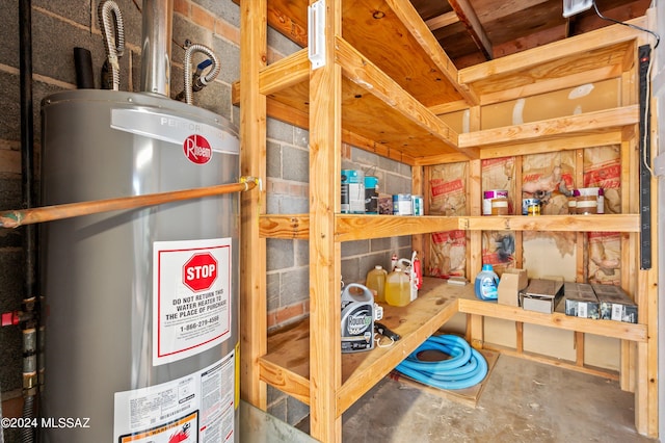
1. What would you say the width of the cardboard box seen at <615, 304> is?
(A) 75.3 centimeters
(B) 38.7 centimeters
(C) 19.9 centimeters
(C) 19.9 centimeters
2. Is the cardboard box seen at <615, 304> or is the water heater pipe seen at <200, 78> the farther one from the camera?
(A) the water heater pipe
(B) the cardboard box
(B) the cardboard box
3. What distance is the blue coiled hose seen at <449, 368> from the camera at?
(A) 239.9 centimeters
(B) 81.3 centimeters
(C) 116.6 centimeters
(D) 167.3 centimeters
(A) 239.9 centimeters
